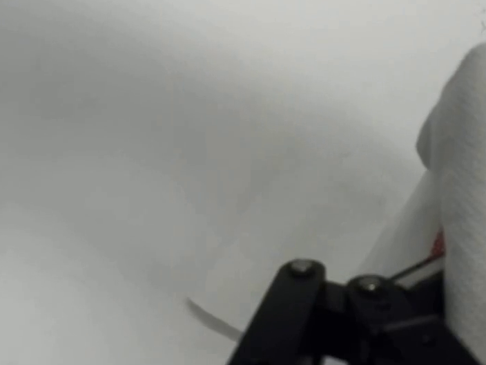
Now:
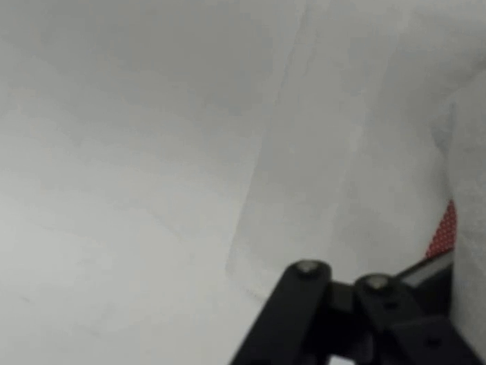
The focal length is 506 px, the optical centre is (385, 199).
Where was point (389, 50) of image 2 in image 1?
[292, 151]
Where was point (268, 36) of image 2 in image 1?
[199, 134]
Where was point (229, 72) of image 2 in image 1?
[163, 159]
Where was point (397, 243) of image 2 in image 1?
hidden
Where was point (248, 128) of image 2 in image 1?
[175, 204]
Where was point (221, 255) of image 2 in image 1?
[140, 311]
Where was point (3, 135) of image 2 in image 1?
out of view
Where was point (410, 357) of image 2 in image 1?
on the gripper
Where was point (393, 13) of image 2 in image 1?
[295, 126]
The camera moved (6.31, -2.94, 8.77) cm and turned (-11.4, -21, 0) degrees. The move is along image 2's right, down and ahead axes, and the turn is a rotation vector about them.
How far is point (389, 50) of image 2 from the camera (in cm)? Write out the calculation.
Match in image 1: (292, 151)
Lens distortion: small
With the camera's turn undone = (292, 151) rotated by (11.4, 21, 0) degrees = (480, 45)
Disparity in x = 480 − 389 = 91 px
Pixels from centre = 480 − 385 = 95 px
Depth = (focal length × move right − pixels from centre × move ahead) ÷ disparity = (506 × 6.31 − 95 × 8.77) ÷ 91 = (3192.86 − 833.15) ÷ 91 = 2359.71 ÷ 91 = 25.9 cm
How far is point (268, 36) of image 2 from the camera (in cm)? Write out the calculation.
Match in image 1: (199, 134)
Lens distortion: small
With the camera's turn undone = (199, 134) rotated by (11.4, 21, 0) degrees = (389, 34)
Disparity in x = 389 − 268 = 121 px
Pixels from centre = 389 − 385 = 4 px
Depth = (focal length × move right − pixels from centre × move ahead) ÷ disparity = (506 × 6.31 − 4 × 8.77) ÷ 121 = (3192.86 − 35.08) ÷ 121 = 3157.78 ÷ 121 = 26.1 cm
